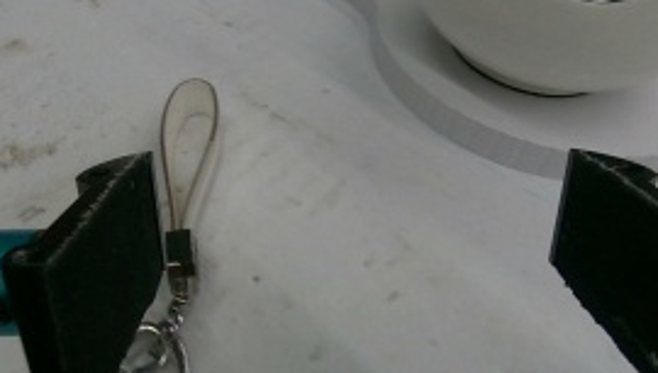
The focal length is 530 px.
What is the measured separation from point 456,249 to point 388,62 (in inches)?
3.84

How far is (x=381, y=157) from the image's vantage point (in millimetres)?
213

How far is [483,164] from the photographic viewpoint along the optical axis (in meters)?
0.22

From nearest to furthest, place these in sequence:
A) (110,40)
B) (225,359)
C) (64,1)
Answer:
(225,359), (110,40), (64,1)

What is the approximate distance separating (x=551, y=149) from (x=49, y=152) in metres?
0.19

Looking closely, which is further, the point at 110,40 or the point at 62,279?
the point at 110,40

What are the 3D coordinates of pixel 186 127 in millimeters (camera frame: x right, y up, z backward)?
(-57, 23, -213)

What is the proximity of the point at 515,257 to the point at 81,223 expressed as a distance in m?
0.15

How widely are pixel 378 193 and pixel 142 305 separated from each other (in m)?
0.12

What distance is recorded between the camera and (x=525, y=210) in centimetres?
20.1

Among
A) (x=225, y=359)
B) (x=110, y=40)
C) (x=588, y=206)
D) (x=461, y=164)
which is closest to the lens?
(x=588, y=206)

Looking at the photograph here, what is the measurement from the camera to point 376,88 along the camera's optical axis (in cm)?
24.2

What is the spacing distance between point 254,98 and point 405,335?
12.1 cm

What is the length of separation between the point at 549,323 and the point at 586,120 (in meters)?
0.10

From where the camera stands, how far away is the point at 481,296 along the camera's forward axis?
0.570 ft

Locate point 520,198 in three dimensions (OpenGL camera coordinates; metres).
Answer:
(0.073, -0.005, -0.205)

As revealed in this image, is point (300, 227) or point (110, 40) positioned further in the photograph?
point (110, 40)

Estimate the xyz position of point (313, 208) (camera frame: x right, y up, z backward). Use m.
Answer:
(-0.006, -0.008, -0.192)

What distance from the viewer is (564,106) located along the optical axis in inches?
8.92

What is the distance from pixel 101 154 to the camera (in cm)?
19.9

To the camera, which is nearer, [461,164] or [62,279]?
[62,279]

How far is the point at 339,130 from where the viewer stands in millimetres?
221

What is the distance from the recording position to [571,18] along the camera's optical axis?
0.584ft
